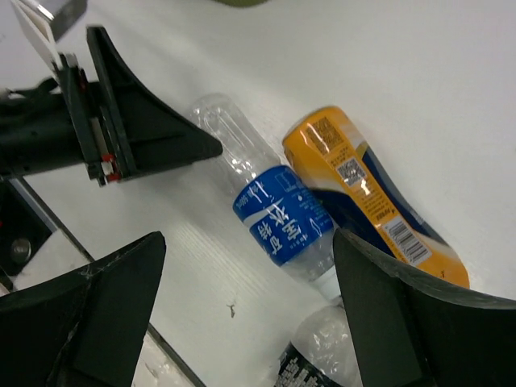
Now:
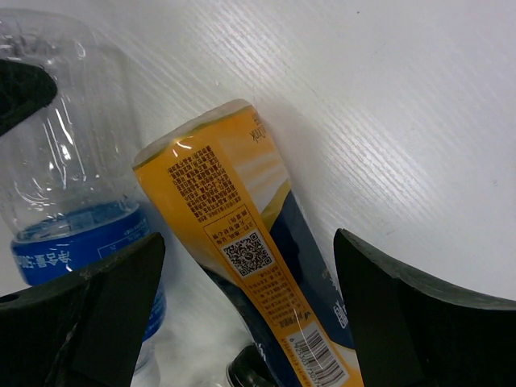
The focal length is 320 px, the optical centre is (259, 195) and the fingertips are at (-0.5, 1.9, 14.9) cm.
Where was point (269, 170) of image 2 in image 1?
[356, 132]
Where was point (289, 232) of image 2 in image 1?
[373, 163]
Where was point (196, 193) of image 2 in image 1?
[320, 140]
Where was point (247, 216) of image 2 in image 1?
[348, 149]
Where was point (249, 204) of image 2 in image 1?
[348, 144]
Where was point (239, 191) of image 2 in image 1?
[342, 137]
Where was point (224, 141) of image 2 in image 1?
[331, 115]
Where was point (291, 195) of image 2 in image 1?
[369, 147]
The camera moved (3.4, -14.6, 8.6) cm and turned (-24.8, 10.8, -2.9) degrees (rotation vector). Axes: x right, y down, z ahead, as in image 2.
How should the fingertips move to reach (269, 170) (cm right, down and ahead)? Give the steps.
Match in image 1: (356, 132)
Lens distortion: small
Corrected for the turn = (356, 132) rotated by (24.8, -10.8, 2.9) degrees = (312, -25)
Disparity in y = -25 − 170 = -195 px
Pixels from centre = -25 − 195 = -220 px
Depth = (focal length × move down − pixels from centre × move ahead) ÷ disparity = (320 × (-14.6) − (-220) × 8.6) ÷ (-195) = (-4672 − (-1892)) ÷ (-195) = -2780 ÷ (-195) = 14.3 cm
Right of the camera = (x − centre x) × depth ÷ focal length = (269 − 259) × 14.3 ÷ 320 = 0.4 cm
Down from the camera = (y − centre y) × depth ÷ focal length = (170 − 195) × 14.3 ÷ 320 = -1.1 cm
Offset = (right, down, depth) − fingertips = (0.4, -1.1, 14.3) − (-0.5, 1.9, 14.9) = (0.9, -3.0, -0.6) cm
Between the fingers? no
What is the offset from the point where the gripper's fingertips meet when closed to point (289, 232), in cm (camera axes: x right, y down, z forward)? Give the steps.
Match in image 1: (373, 163)
Lens distortion: small
Corrected for the turn = (373, 163) rotated by (24.8, -10.8, 2.9) degrees = (324, 18)
Disparity in y = 18 − 232 = -214 px
Pixels from centre = 18 − 195 = -177 px
Depth = (focal length × move down − pixels from centre × move ahead) ÷ disparity = (320 × (-14.6) − (-177) × 8.6) ÷ (-214) = (-4672 − (-1522.2)) ÷ (-214) = -3149.8 ÷ (-214) = 14.7 cm
Right of the camera = (x − centre x) × depth ÷ focal length = (289 − 259) × 14.7 ÷ 320 = 1.4 cm
Down from the camera = (y − centre y) × depth ÷ focal length = (232 − 195) × 14.7 ÷ 320 = 1.7 cm
Offset = (right, down, depth) − fingertips = (1.4, 1.7, 14.7) − (-0.5, 1.9, 14.9) = (1.9, -0.2, -0.2) cm
Between the fingers? yes
